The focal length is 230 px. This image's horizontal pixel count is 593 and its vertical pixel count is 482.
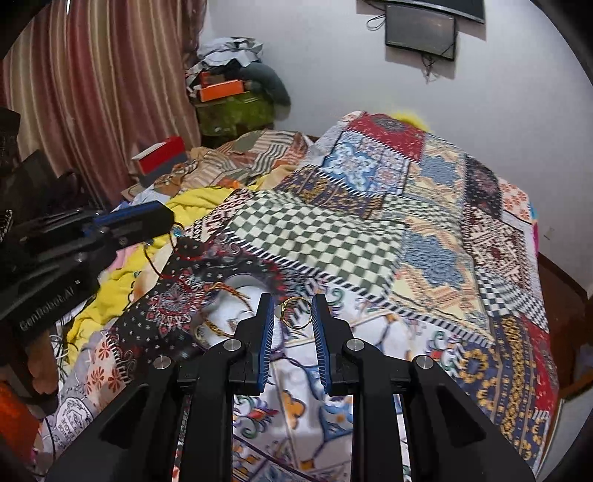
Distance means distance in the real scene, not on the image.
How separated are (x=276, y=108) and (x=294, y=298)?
173.6 cm

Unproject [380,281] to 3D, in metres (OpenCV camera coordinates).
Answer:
(0.108, 0.043, 0.254)

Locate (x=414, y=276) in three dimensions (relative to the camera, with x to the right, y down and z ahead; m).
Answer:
(0.158, 0.040, 0.257)

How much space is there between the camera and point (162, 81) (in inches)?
46.27

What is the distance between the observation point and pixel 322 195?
49.7 centimetres

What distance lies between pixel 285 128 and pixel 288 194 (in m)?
1.481

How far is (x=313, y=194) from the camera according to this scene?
0.480 meters

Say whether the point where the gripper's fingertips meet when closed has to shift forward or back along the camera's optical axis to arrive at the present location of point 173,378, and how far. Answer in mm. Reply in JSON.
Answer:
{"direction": "back", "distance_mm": 70}

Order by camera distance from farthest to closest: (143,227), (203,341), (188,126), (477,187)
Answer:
(188,126), (477,187), (203,341), (143,227)

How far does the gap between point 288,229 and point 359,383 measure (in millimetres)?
275

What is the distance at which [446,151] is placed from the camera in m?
0.540

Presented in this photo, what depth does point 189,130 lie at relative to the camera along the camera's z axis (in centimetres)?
149.9

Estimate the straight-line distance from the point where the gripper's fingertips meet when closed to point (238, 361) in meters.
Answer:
0.060

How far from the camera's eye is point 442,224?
38.4cm

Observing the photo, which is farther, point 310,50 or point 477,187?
point 310,50

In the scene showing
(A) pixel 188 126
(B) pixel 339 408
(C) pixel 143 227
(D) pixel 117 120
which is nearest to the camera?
(C) pixel 143 227

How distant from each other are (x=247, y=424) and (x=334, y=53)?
1.654 meters

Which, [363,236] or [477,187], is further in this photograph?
[477,187]

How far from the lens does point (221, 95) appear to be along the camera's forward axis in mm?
1197

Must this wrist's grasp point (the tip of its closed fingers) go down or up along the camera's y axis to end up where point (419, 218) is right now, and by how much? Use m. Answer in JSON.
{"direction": "up", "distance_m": 0.088}

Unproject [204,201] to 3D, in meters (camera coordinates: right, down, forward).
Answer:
(-0.190, -0.098, 0.485)

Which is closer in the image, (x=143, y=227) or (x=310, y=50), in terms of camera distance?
(x=143, y=227)

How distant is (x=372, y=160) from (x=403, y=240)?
1.054ft

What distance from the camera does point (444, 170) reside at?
1.689 ft

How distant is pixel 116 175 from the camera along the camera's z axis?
1.235 meters

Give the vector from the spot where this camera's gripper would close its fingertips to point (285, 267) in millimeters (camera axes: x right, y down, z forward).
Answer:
(-5, -9, 162)

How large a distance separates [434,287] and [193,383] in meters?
0.288
